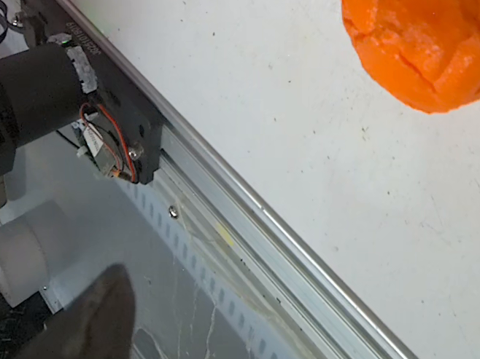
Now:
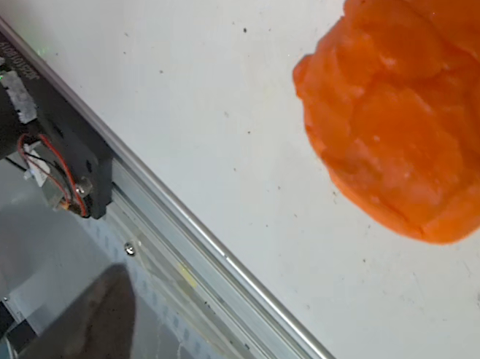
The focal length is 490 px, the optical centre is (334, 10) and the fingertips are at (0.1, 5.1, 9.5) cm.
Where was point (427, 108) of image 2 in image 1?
out of view
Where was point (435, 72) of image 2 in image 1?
out of view
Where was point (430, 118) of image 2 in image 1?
out of view
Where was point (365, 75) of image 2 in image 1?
out of view
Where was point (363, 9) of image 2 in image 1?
out of view
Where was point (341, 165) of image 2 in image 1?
[370, 35]
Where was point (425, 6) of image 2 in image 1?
out of view
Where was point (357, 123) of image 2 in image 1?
out of view
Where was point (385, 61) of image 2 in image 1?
out of view
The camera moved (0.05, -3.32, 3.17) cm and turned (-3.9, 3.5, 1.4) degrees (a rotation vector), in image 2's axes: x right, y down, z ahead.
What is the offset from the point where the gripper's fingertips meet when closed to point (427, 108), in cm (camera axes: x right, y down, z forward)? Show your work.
In image 1: out of view, so can't triangulate
Depth: about 9.0 cm
Right of the camera = (x - centre x) * depth / focal length = (427 - 334) * 9.0 / 490 = 1.7 cm
Down from the camera = (y - centre y) * depth / focal length = (108 - 10) * 9.0 / 490 = 1.8 cm
Offset = (right, down, depth) - fingertips = (1.7, 1.8, 9.0) - (0.1, 5.1, 9.5) = (1.6, -3.3, -0.5) cm
Would closing now pinch that exact spot? no
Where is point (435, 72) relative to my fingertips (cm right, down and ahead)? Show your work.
In image 1: out of view, so can't triangulate
Depth: about 9.2 cm
Right of the camera = (x - centre x) * depth / focal length = (435 - 334) * 9.2 / 490 = 1.9 cm
Down from the camera = (y - centre y) * depth / focal length = (72 - 10) * 9.2 / 490 = 1.2 cm
Offset = (right, down, depth) - fingertips = (1.9, 1.2, 9.2) - (0.1, 5.1, 9.5) = (1.8, -3.9, -0.3) cm
Would closing now pinch that exact spot? no
